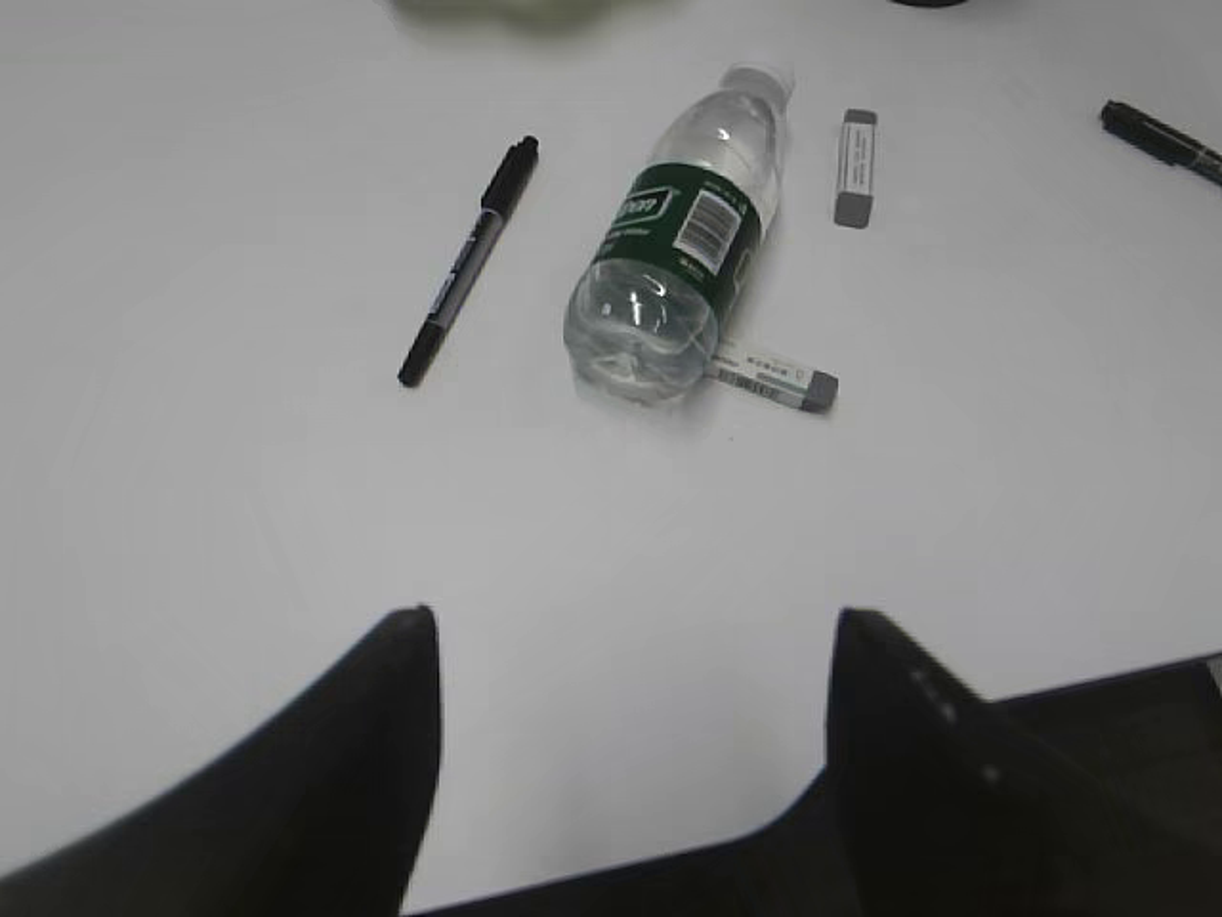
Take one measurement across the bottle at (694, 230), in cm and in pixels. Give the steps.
Actual size ≈ 5.5 cm
Endpoints: (625, 201), (753, 256)
Size in the image = √((753 − 625)² + (256 − 201)²) = 139 px
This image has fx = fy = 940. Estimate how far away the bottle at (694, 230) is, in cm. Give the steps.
Depth = focal length × actual size ÷ size in the image = 940 × 5.5 ÷ 139 = 37.2 cm
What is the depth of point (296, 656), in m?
0.330
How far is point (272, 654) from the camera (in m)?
0.330
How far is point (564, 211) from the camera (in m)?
0.431
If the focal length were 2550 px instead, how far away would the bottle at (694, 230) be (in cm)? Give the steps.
Depth = focal length × actual size ÷ size in the image = 2550 × 5.5 ÷ 139 = 100.9 cm
